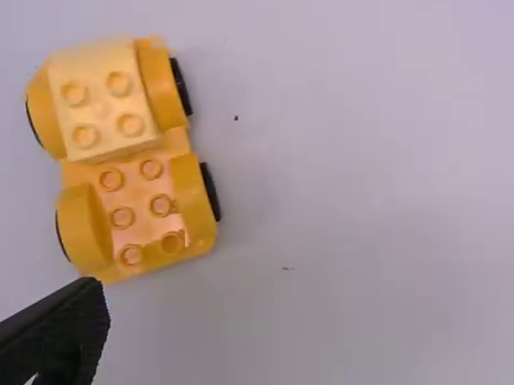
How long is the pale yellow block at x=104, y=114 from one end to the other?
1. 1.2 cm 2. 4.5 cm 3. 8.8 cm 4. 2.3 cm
2
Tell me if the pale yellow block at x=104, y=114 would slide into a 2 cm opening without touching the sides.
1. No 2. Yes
1
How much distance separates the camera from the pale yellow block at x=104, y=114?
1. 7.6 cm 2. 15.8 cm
2
